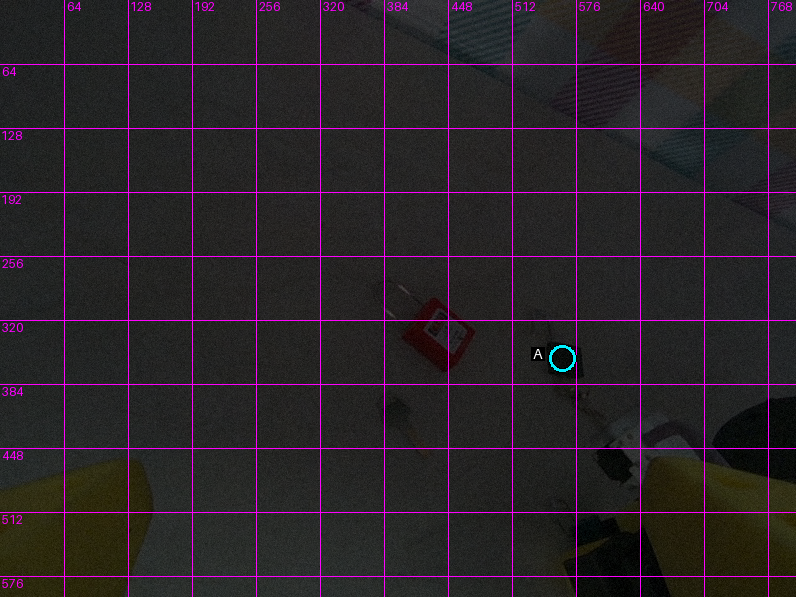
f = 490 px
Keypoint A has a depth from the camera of 0.433 meters.
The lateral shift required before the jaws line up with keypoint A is 0.152 meters right.
